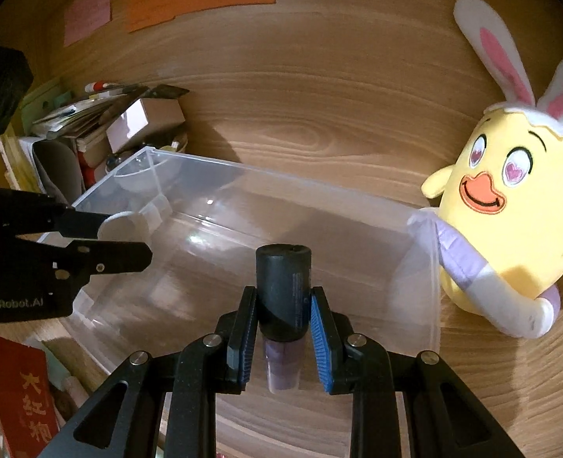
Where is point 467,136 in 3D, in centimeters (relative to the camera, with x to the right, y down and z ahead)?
(19.6, -9.9, 18.6)

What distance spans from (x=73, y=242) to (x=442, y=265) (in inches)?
8.50

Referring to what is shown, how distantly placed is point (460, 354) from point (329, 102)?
0.263m

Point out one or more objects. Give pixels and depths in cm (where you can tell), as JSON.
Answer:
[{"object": "chick toy", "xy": [521, 226]}, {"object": "black-capped purple bottle", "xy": [283, 300], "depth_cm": 10.5}, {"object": "empty clear plastic bin", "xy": [422, 250]}, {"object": "box", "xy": [246, 194], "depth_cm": 19.1}, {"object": "desk", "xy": [325, 104], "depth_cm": 22.2}]

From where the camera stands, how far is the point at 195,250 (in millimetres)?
215

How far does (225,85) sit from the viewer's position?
0.763ft

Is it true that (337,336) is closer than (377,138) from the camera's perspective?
Yes

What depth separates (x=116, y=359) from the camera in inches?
5.26

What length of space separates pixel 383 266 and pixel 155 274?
0.651 feet

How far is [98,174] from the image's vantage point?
0.237m

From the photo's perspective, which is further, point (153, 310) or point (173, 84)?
point (173, 84)

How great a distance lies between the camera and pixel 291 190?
17.1cm

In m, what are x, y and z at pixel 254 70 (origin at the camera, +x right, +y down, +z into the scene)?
(-0.028, -0.167, 0.214)

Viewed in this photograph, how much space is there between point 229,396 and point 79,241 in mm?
128

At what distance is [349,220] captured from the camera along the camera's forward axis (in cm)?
17.1

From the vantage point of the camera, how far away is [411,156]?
0.229m

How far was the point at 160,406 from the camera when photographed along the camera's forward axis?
5.5 cm

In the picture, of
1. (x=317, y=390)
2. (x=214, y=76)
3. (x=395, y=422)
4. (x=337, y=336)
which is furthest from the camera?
(x=214, y=76)
